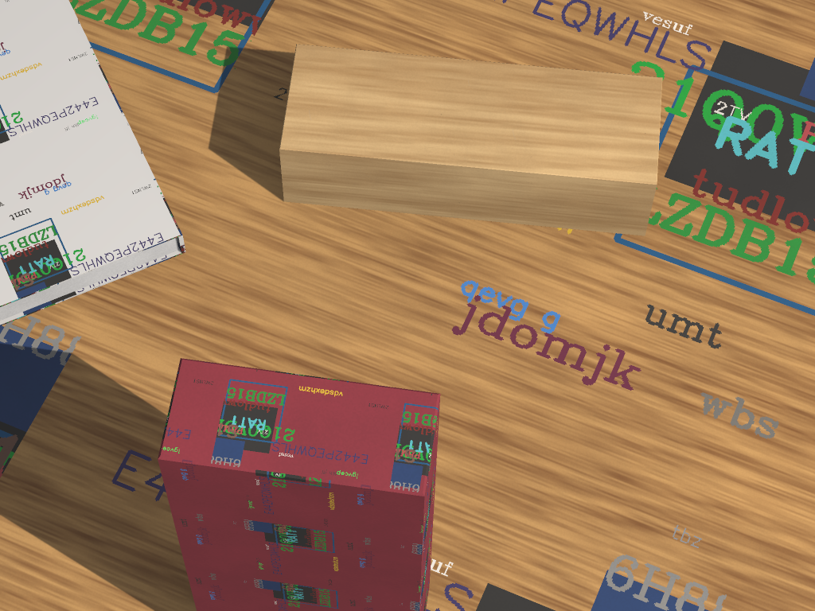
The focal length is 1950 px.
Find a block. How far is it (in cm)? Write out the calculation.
Position in the image: (471, 139)
Endpoints: (283, 122), (657, 157)
Size in the image = sqrt((657 - 283)^2 + (157 - 122)^2) = 376 px
True size ≈ 16.6 cm
Depth = focal length * true size / size in the image = 1950 * 16.6 / 376 = 86.1 cm
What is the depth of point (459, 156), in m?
0.86
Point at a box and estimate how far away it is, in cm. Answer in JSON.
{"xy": [300, 489], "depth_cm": 64.0}
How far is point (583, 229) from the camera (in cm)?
89.3
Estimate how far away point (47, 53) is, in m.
0.92
